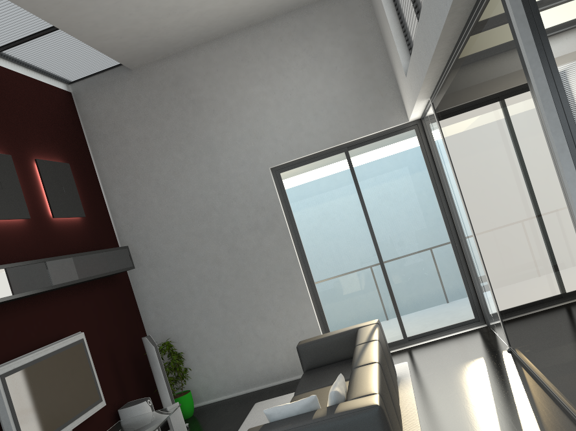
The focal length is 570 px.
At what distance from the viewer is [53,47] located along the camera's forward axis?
21.4 ft

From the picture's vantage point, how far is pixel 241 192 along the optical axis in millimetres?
7443

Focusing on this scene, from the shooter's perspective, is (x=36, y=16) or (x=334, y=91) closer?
(x=36, y=16)

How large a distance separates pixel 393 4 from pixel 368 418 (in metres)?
4.33

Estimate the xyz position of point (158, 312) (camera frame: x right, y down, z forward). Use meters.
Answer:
(-1.71, 1.29, 7.64)

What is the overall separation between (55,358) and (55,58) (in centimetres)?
357

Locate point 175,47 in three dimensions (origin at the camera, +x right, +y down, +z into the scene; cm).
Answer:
(-142, -213, 734)

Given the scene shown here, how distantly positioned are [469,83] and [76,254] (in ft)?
13.9

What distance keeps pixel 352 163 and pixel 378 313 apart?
1.96 m

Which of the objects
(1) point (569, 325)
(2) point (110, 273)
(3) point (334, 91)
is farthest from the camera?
(3) point (334, 91)

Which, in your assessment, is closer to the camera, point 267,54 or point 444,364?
point 444,364

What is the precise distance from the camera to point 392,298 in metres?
7.26

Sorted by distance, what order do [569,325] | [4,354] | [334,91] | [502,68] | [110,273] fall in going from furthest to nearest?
[334,91], [110,273], [4,354], [569,325], [502,68]

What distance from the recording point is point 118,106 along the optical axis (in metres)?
7.68

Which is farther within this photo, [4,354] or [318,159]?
[318,159]

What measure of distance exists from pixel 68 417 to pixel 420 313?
13.9 ft

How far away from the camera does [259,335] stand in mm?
7433

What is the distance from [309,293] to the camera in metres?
7.36

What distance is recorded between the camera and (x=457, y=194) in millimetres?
6130

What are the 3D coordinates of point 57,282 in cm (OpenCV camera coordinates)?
(-220, 65, 554)

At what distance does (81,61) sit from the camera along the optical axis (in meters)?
7.15

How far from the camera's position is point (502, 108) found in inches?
128

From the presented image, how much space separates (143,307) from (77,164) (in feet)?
6.67
